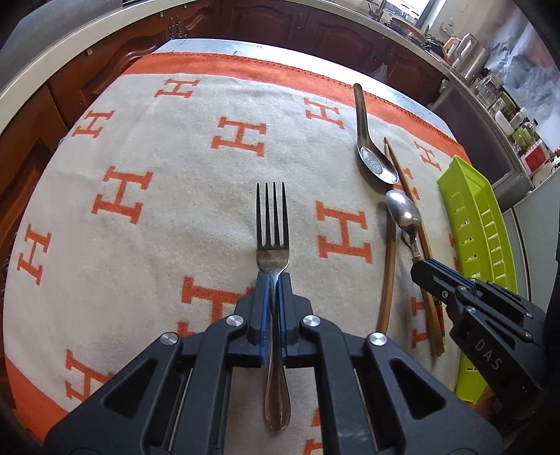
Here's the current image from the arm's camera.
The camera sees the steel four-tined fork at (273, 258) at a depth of 13.7 cm.
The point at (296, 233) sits 15.0 cm from the camera.
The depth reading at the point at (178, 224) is 13.4 cm.
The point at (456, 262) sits 17.6 cm from the camera.
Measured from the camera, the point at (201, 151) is 16.4 cm away.
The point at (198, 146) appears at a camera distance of 16.6 cm.
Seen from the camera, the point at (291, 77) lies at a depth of 25.2 cm.
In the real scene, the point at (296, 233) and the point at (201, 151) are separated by 10.2 cm, point to point.
